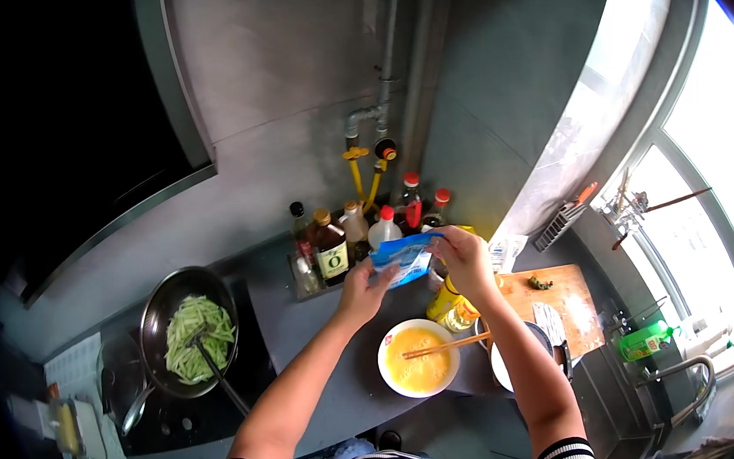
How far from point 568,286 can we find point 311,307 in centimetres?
85.9

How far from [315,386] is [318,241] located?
333 mm

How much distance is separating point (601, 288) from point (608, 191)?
1.232ft

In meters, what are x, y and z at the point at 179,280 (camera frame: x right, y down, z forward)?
(-0.530, 0.130, 0.607)

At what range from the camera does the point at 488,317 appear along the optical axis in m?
0.32

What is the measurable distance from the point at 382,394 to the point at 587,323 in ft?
2.36

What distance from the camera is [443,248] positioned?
1.227 feet

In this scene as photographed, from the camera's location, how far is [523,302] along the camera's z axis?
2.255 ft

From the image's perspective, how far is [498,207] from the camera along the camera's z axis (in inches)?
22.68

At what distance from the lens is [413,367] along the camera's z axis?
0.60 m

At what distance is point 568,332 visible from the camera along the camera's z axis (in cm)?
62.6

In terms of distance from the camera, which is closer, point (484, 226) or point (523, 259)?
point (484, 226)

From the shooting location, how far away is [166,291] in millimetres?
586

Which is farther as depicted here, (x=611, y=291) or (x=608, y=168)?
(x=611, y=291)

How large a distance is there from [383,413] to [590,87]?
3.873ft

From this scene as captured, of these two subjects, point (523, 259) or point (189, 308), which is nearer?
point (189, 308)

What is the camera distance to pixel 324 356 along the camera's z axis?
1.137 feet

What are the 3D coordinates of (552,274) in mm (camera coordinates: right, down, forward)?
(621, 141, 734)

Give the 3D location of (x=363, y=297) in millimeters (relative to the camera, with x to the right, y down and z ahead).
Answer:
(-6, 101, 392)

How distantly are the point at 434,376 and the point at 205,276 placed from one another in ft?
2.15

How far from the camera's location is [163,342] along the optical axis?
0.53 meters
